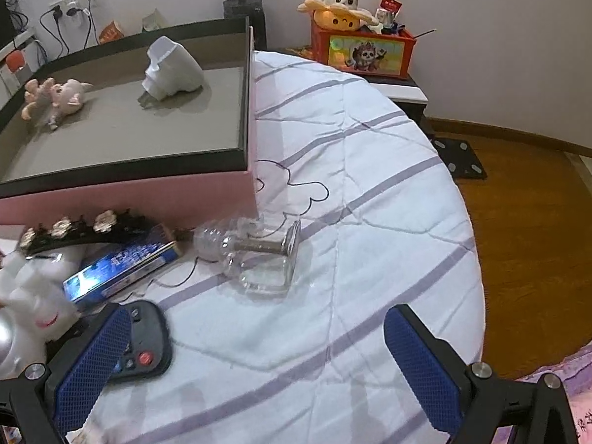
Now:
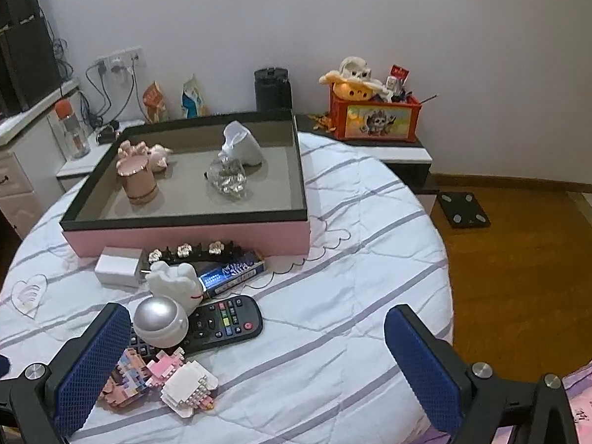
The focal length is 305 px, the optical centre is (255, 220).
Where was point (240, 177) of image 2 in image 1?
[171, 108]
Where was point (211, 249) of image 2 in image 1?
[97, 224]
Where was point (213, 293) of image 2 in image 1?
[101, 297]
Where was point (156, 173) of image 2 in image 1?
[69, 115]
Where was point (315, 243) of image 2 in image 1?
[270, 206]
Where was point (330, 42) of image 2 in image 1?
out of view
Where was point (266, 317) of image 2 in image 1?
[180, 340]
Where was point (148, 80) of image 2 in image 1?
[107, 20]
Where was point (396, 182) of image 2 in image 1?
[396, 113]
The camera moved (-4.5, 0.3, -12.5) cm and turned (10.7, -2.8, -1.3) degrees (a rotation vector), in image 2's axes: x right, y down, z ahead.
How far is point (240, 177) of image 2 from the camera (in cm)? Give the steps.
Match in image 1: (171, 108)
Lens distortion: too large to triangulate
Depth by eye: about 38.8 cm
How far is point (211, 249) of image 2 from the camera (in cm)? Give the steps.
Match in image 1: (97, 224)
Lens distortion: too large to triangulate
Depth by eye: about 29.3 cm
